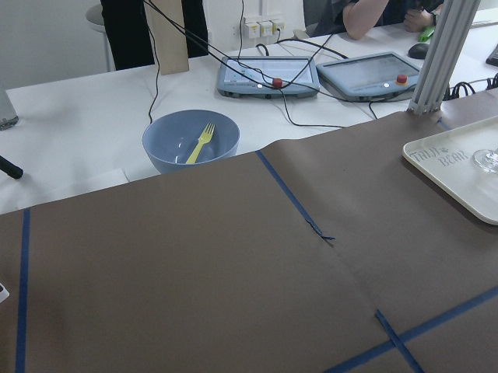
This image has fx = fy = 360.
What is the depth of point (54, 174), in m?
0.79
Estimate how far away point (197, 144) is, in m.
0.79
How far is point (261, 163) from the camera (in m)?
0.66
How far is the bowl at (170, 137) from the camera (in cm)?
73.9
